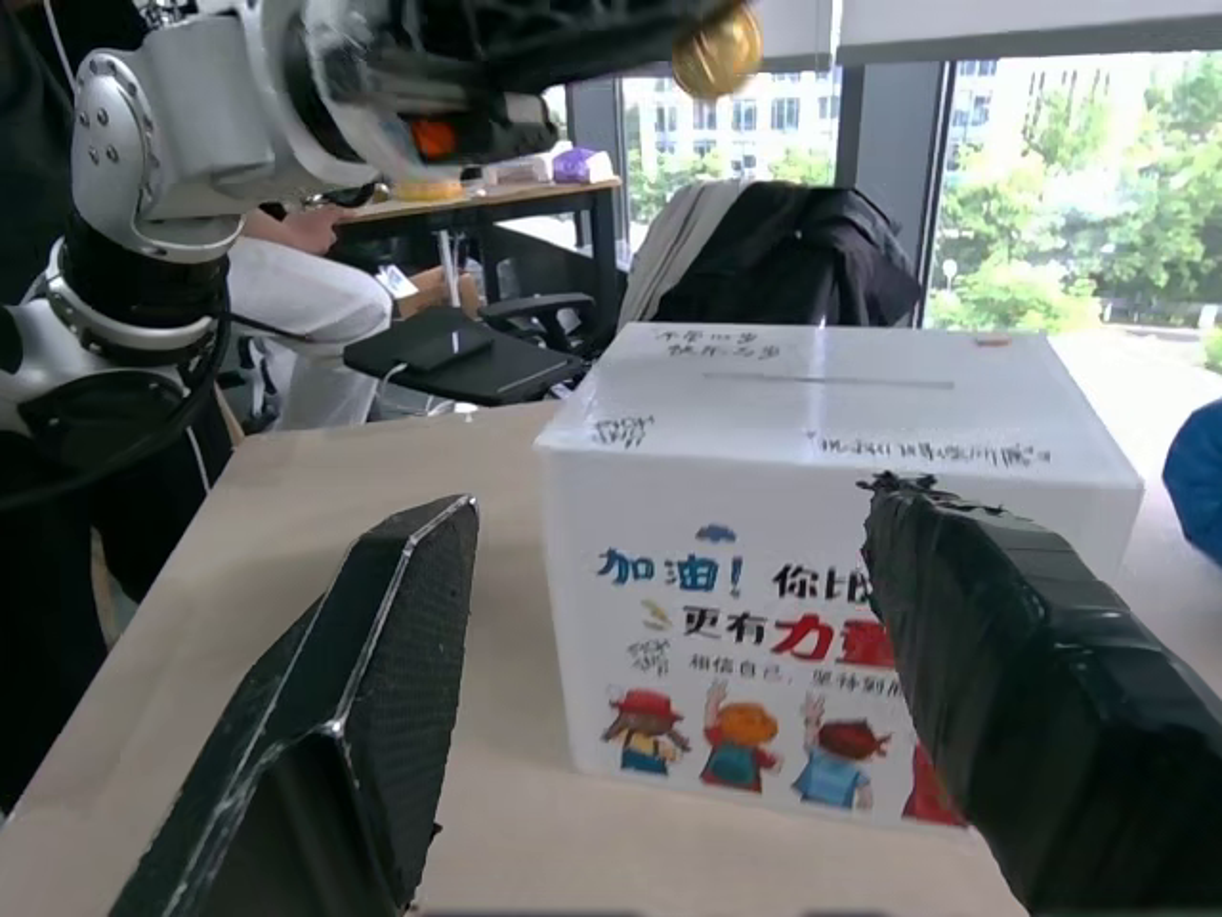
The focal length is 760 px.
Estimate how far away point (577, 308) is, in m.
1.157
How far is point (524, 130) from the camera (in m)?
0.229
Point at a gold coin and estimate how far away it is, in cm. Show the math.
Position in the image: (716, 46)
Edge pixels: (678, 85), (761, 33)
Size in the image = √((761 - 678)² + (85 - 33)²) = 98 px
Actual size ≈ 2.4 cm
Distance from the camera = focal length · actual size / size in the image = 760 · 2.4 / 98 = 18.6 cm
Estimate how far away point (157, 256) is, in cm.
29.4
